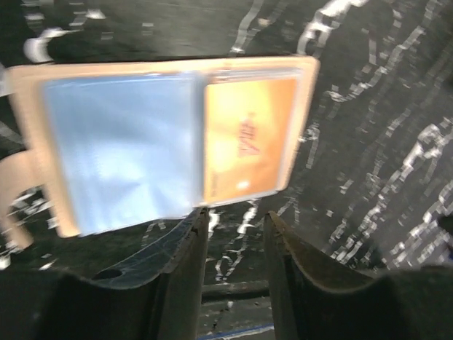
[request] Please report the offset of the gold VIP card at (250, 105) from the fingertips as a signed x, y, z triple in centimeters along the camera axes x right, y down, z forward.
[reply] (0.9, -5.9, 3.2)
